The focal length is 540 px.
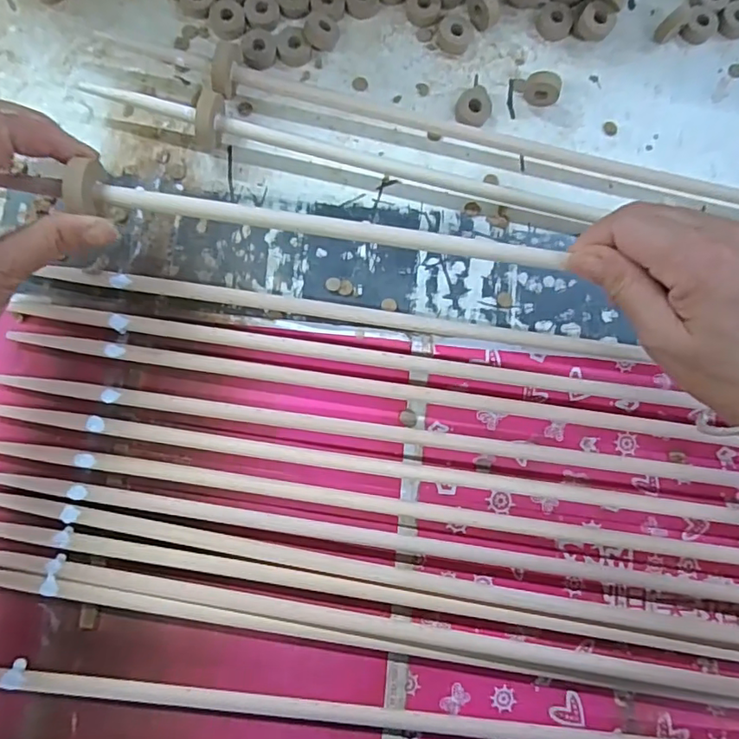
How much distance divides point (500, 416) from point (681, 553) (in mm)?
146

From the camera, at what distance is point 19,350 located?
0.34 metres

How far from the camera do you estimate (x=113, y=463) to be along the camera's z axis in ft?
1.09

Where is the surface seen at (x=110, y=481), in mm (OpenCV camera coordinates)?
(-161, 69, 334)

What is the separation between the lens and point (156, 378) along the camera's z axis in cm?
34.8

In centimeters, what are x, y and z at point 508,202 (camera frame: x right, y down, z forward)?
(9.8, -11.7, 37.9)

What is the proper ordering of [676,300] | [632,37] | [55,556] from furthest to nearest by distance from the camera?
[632,37] → [55,556] → [676,300]

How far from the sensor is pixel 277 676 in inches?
12.72

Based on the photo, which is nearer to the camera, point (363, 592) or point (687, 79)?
point (363, 592)

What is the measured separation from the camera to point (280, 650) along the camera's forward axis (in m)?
0.33

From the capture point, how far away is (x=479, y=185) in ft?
1.25

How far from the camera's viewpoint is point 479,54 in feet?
1.29

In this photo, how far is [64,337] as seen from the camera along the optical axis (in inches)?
13.32

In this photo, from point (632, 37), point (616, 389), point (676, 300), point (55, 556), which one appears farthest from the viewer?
point (632, 37)

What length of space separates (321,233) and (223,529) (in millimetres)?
203

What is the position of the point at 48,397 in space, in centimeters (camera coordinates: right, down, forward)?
(-19.9, 1.7, 33.5)

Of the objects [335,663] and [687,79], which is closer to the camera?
[335,663]

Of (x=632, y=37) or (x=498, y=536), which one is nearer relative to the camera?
(x=498, y=536)

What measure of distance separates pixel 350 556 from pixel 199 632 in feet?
0.33

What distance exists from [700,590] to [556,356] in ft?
0.58

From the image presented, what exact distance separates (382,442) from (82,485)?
184mm

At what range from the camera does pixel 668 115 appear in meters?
0.39

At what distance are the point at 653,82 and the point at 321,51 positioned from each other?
24.5 cm
